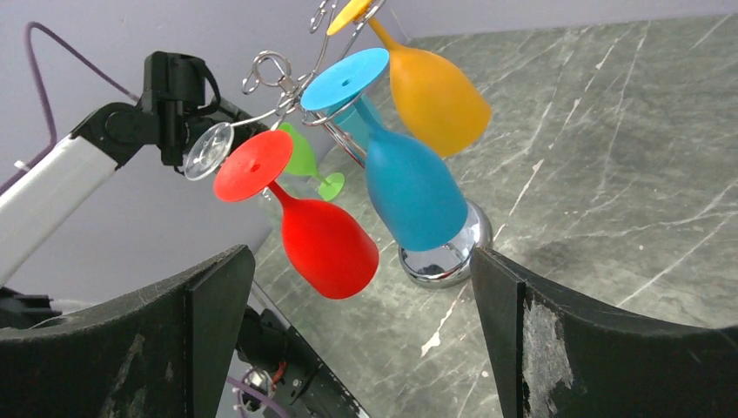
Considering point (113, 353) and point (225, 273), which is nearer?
point (113, 353)

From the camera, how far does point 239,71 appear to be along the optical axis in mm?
764

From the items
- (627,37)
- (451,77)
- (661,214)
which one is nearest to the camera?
(451,77)

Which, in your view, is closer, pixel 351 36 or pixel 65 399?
pixel 65 399

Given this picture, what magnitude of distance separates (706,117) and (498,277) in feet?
1.651

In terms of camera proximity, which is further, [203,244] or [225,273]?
[203,244]

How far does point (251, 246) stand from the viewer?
34.84 inches

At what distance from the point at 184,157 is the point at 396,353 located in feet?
1.272

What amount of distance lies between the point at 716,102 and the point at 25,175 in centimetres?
78.5

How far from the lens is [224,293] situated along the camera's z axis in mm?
120

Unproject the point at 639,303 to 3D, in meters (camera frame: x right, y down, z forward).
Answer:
(0.274, 0.100, 0.389)

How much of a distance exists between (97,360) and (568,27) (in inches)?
30.84

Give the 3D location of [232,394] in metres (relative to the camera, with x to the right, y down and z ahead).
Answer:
(-0.252, 0.331, 0.661)

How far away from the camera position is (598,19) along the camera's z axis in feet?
2.022

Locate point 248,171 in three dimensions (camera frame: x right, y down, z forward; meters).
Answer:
(-0.103, -0.029, 0.304)

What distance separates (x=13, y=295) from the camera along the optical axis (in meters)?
0.429

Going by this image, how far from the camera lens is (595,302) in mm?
86

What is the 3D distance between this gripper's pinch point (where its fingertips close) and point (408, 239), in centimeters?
19.9

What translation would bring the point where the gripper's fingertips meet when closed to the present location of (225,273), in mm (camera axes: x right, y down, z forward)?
(-43, 2, -28)

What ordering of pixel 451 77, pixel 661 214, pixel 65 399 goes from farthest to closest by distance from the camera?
pixel 661 214
pixel 451 77
pixel 65 399

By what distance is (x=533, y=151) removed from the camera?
0.564 meters

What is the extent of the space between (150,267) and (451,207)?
2.247 ft

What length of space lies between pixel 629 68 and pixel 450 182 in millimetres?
408

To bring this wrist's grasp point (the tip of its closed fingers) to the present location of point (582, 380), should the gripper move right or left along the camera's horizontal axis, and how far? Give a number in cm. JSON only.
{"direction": "right", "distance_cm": 4.4}

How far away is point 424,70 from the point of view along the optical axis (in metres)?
0.353

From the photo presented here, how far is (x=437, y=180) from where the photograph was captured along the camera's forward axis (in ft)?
1.056

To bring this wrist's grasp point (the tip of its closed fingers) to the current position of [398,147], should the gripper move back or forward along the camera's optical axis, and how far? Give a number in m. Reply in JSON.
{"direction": "forward", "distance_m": 0.162}
